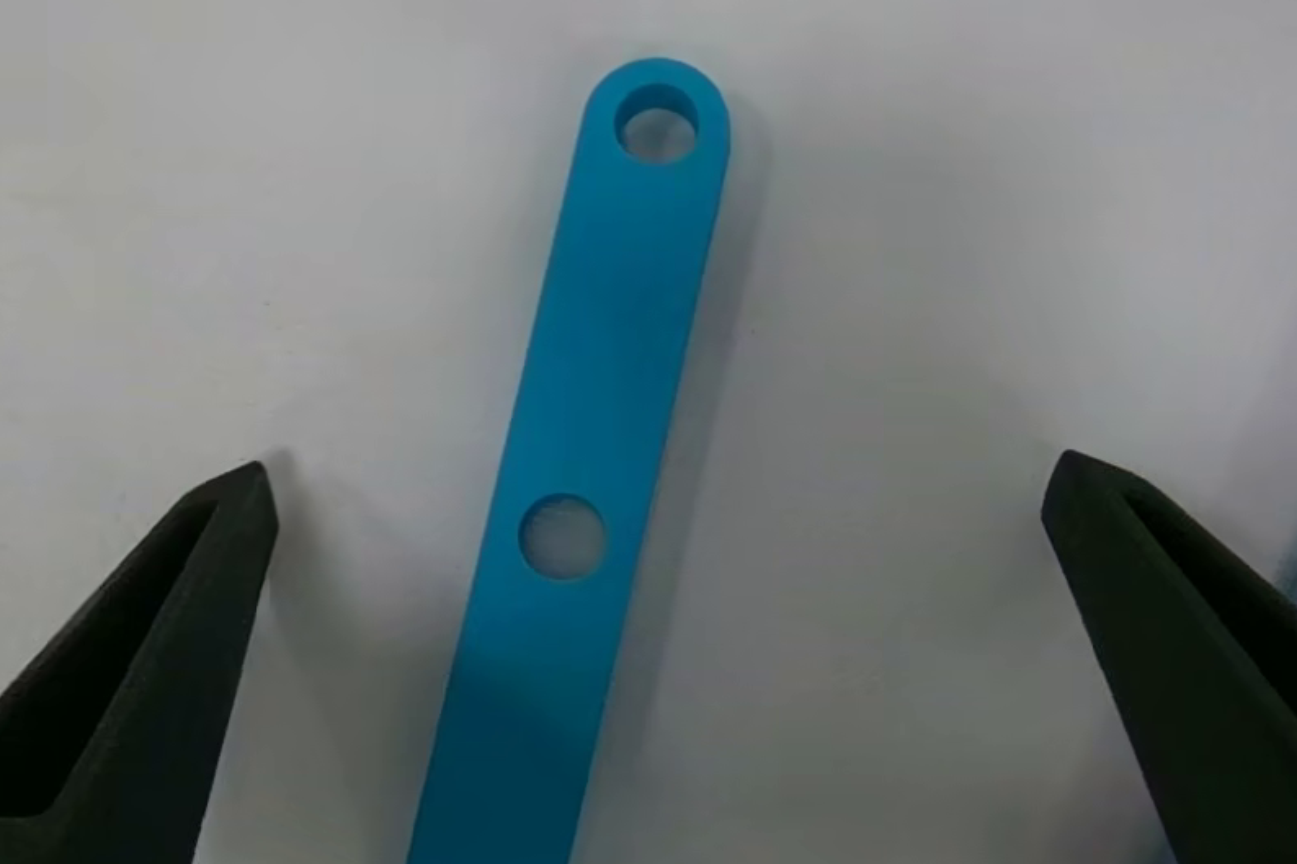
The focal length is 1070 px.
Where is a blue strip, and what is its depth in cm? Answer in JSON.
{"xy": [523, 711], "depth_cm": 12.1}
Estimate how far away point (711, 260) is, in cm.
13.5
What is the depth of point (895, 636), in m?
0.130
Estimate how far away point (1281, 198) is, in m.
0.135
